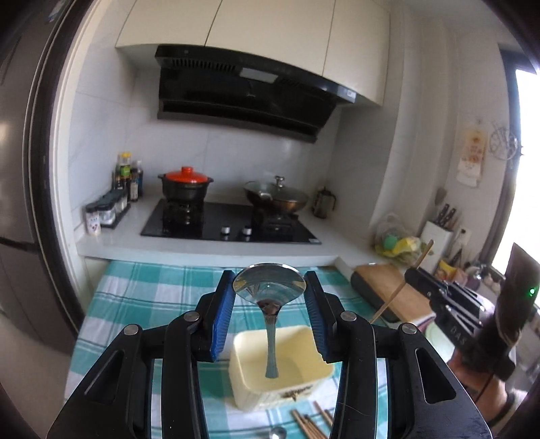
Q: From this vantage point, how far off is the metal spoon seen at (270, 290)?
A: 11.0 cm
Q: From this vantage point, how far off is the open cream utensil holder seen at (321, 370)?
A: 30.0 cm
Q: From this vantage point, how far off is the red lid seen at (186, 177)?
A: 78.8 cm
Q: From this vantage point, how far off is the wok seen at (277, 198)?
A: 85.6 cm
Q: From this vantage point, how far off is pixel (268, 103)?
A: 89.1 cm
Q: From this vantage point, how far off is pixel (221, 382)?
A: 32.2 cm
